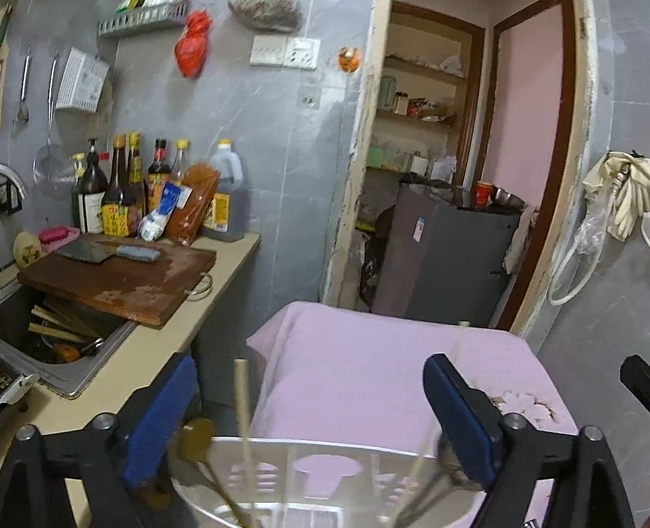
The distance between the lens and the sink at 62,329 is 43.4 centimetres.
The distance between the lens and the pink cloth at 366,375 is 41.6 centimetres.
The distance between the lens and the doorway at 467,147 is 182.5 centimetres.
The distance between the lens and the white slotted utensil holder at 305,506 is 21.2 centimetres.
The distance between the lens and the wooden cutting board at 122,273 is 48.0 centimetres.
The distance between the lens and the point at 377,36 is 64.5 centimetres.
